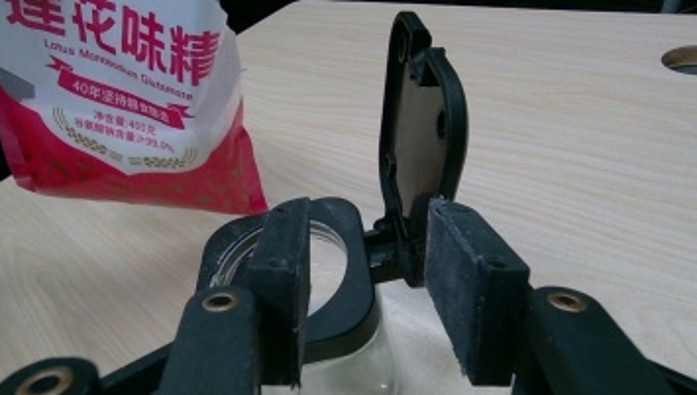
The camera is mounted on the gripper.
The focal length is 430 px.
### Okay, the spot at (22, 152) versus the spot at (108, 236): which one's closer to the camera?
The spot at (22, 152).

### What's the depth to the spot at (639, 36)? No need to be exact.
40 cm.

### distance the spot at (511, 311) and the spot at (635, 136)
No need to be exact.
30 cm.

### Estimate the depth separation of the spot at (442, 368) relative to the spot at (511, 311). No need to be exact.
14 cm.

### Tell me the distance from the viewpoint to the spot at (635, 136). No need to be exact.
31 cm.

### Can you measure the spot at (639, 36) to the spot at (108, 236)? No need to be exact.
50 cm.

